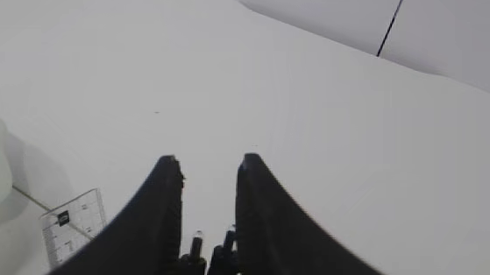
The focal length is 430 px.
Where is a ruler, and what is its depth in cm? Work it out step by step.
Location: (70, 225)
Edge pixels: (46, 242), (104, 213)
Apparent size = sqrt((104 - 46)^2 + (242 - 213)^2) = 65 px
Real size ≈ 2.9 cm
Distance from the camera = focal length * real size / apparent size = 430 * 2.9 / 65 = 19.2 cm
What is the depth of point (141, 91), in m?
0.515
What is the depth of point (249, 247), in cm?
9.8
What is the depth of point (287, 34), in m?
0.752
